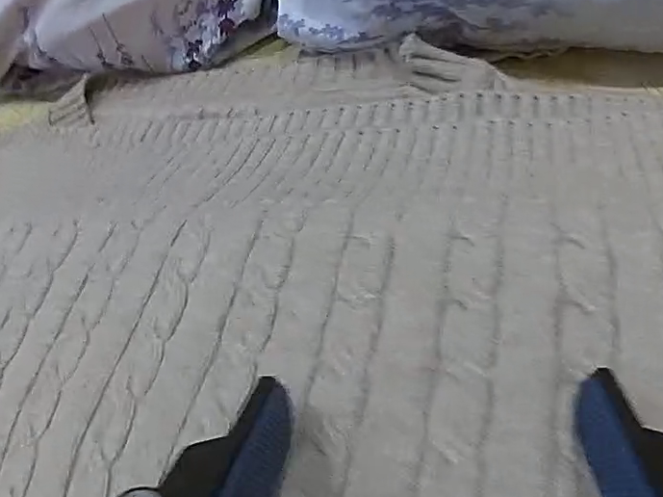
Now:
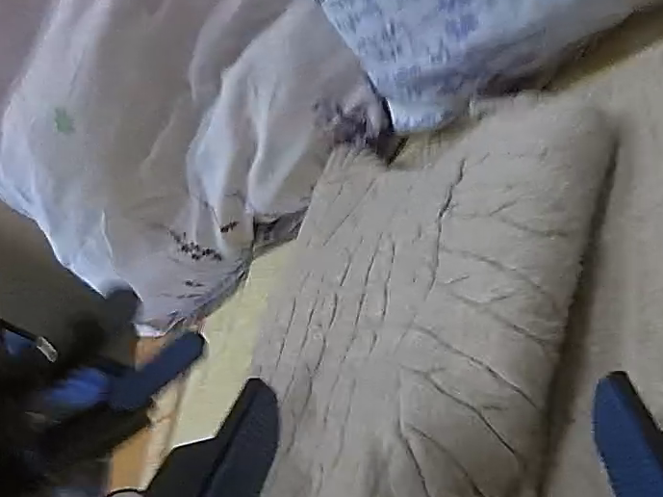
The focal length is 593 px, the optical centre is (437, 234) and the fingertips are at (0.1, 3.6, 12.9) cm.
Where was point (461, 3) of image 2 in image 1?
out of view
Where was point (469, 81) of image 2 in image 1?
[421, 14]
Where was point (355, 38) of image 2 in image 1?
out of view
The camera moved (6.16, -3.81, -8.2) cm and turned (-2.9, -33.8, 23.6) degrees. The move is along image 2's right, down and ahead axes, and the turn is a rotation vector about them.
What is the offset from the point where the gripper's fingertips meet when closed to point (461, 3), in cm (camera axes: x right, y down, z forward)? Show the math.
In image 1: out of view, so can't triangulate
Depth ≈ 23.2 cm
Right of the camera ≈ 1.0 cm
Down from the camera ≈ -9.5 cm
From the fingertips = (right, down, depth) - fingertips = (1.0, -9.5, 23.2) - (0.1, 3.6, 12.9) = (0.9, -13.1, 10.3) cm
If I closed now, would that point be between the fingertips? no
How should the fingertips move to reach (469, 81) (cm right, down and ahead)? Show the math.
In image 1: (421, 14)
Lens distortion: small
Corrected for the turn = (421, 14) rotated by (2.9, 33.8, -23.6) degrees = (685, -101)
Disparity in x = 685 - 469 = 216 px
Pixels from centre = 685 - 437 = 248 px
Depth = (focal length · move right - pixels from centre · move ahead) / disparity = (593 · 6.16 - 248 · (-8.2)) / 216 = (3652.88 - (-2033.6)) / 216 = 5686.48 / 216 = 26.3 cm
Right of the camera = (x - centre x) · depth / focal length = (469 - 437) · 26.3 / 593 = 1.4 cm
Down from the camera = (y - centre y) · depth / focal length = (81 - 234) · 26.3 / 593 = -6.8 cm
From the fingertips = (right, down, depth) - fingertips = (1.4, -6.8, 26.3) - (0.1, 3.6, 12.9) = (1.3, -10.4, 13.4) cm
If I closed now, would that point be between the fingertips? no
